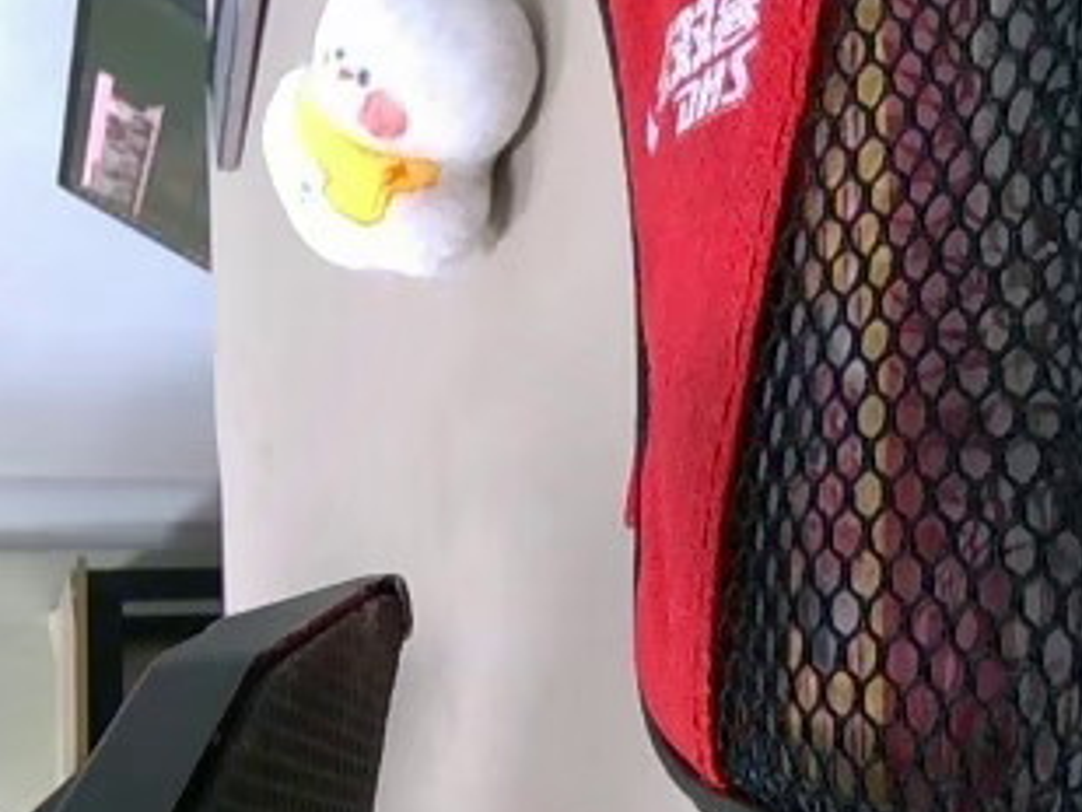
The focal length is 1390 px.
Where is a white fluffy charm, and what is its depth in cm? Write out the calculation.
Location: (383, 134)
Edges: (322, 14), (534, 88)
Size in the image = √((534 - 322)² + (88 - 14)²) = 225 px
True size ≈ 4.4 cm
Depth = focal length · true size / size in the image = 1390 · 4.4 / 225 = 27.2 cm
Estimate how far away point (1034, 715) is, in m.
0.099
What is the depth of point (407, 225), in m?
0.295
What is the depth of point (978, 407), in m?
0.108
